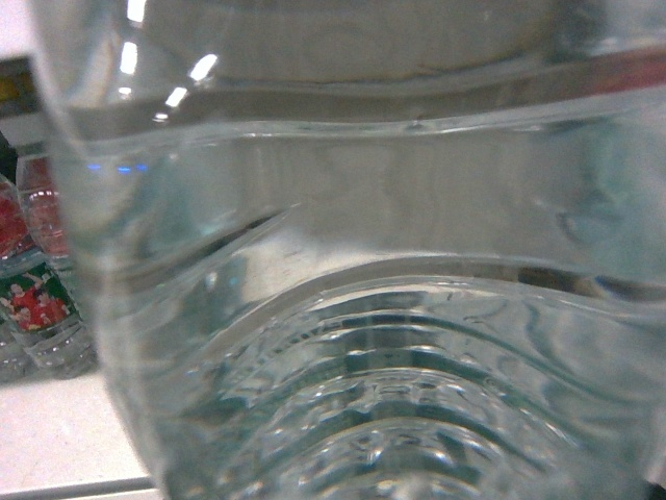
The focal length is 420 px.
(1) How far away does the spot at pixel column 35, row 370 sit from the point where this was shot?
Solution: Roughly 38.7 centimeters.
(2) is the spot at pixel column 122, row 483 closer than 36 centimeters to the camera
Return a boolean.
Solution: True
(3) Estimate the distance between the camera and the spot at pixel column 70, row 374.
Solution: Roughly 37.1 centimeters.
